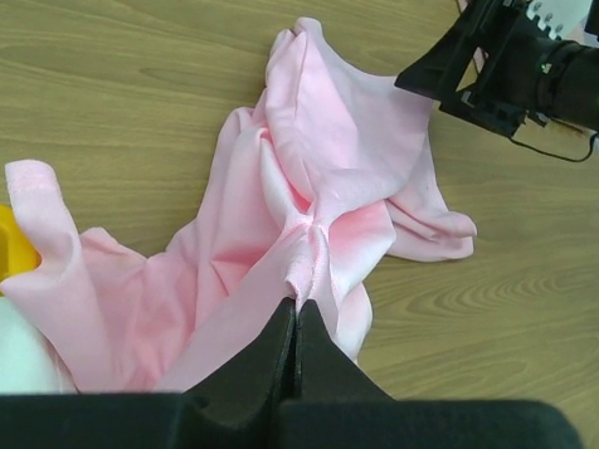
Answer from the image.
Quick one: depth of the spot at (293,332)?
0.114 m.

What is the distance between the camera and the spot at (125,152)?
0.354 m.

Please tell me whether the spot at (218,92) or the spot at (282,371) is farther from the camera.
The spot at (218,92).

